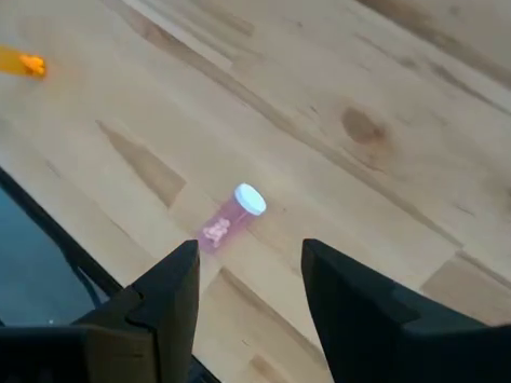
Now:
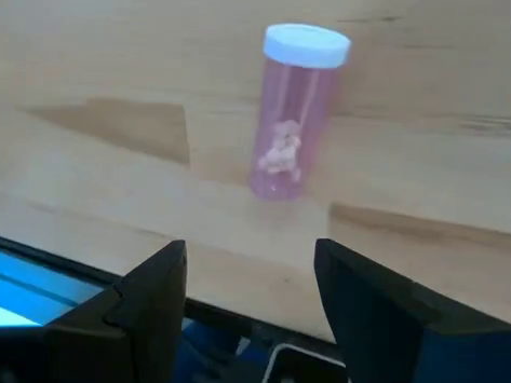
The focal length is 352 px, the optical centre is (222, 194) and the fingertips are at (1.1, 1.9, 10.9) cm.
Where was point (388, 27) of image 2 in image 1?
[281, 212]
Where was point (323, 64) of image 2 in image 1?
[251, 212]
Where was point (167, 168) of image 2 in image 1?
[157, 204]
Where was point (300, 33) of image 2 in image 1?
[251, 195]
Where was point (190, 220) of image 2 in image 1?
[150, 235]
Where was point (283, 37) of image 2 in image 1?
[244, 192]
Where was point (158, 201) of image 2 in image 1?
[138, 215]
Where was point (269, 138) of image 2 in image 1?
[214, 222]
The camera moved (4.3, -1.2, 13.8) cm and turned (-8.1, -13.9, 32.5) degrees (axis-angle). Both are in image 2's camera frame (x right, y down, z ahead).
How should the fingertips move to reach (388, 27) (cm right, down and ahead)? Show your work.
Match in image 1: (281, 212)
Lens distortion: small
Corrected for the turn = (281, 212) rotated by (8.1, 13.9, -32.5) degrees = (357, 101)
Disparity in y = 101 - 27 = 74 px
Pixels from centre = 101 - 194 = -93 px
Depth = (focal length · move down - pixels from centre · move ahead) / disparity = (352 · (-1.2) - (-93) · 13.8) / 74 = (-422.4 - (-1283.4)) / 74 = 861 / 74 = 11.6 cm
Right of the camera = (x - centre x) · depth / focal length = (388 - 222) · 11.6 / 352 = 5.5 cm
Down from the camera = (y - centre y) · depth / focal length = (27 - 194) · 11.6 / 352 = -5.5 cm
From the fingertips = (right, down, depth) - fingertips = (5.5, -5.5, 11.6) - (1.1, 1.9, 10.9) = (4.4, -7.4, 0.7) cm
Between the fingers? no
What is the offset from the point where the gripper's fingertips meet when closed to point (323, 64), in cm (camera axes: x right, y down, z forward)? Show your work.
Match in image 1: (251, 212)
Lens distortion: small
Corrected for the turn = (251, 212) rotated by (8.1, 13.9, -32.5) degrees = (328, 120)
Disparity in y = 120 - 64 = 56 px
Pixels from centre = 120 - 194 = -74 px
Depth = (focal length · move down - pixels from centre · move ahead) / disparity = (352 · (-1.2) - (-74) · 13.8) / 56 = (-422.4 - (-1021.2)) / 56 = 598.8 / 56 = 10.7 cm
Right of the camera = (x - centre x) · depth / focal length = (323 - 222) · 10.7 / 352 = 3.1 cm
Down from the camera = (y - centre y) · depth / focal length = (64 - 194) · 10.7 / 352 = -4.0 cm
From the fingertips = (right, down, depth) - fingertips = (3.1, -4.0, 10.7) - (1.1, 1.9, 10.9) = (2.0, -5.9, -0.2) cm
Between the fingers? no
